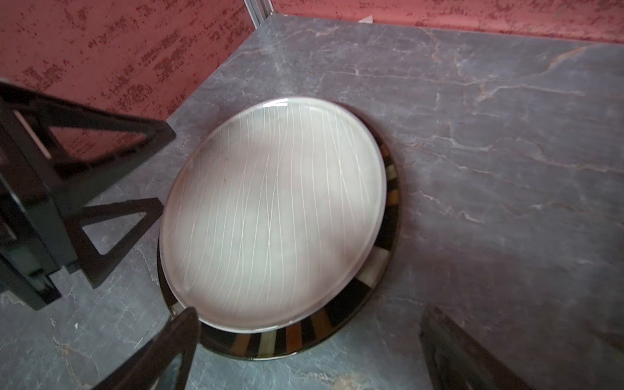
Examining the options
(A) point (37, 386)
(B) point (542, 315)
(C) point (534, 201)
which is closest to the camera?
(B) point (542, 315)

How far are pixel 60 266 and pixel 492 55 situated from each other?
0.39m

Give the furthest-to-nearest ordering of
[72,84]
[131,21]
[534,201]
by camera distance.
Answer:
[131,21]
[72,84]
[534,201]

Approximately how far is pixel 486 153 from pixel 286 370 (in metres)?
0.23

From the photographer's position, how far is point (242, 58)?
1.241 ft

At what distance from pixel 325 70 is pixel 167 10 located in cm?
27.3

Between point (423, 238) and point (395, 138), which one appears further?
point (395, 138)

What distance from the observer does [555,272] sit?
149 mm

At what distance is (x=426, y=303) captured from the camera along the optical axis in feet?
0.52

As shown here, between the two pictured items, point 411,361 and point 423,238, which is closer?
point 411,361

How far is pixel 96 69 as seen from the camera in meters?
0.31

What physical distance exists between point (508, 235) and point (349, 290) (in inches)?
4.69

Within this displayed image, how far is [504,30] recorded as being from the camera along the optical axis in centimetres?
27.2

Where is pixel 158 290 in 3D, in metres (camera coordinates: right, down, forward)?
(-0.151, 0.087, 0.218)

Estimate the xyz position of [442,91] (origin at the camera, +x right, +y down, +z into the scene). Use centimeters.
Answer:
(13.4, -10.0, 23.7)

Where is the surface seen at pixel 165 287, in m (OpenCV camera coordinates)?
(-0.122, 0.071, 0.185)

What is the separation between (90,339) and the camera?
0.698ft

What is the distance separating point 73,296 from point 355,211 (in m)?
0.32

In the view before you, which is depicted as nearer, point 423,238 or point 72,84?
point 423,238

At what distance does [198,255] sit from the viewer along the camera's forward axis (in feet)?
0.62

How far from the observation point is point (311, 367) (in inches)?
6.23

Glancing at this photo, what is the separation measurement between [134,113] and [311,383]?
43.5cm

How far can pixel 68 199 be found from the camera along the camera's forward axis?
0.10 meters
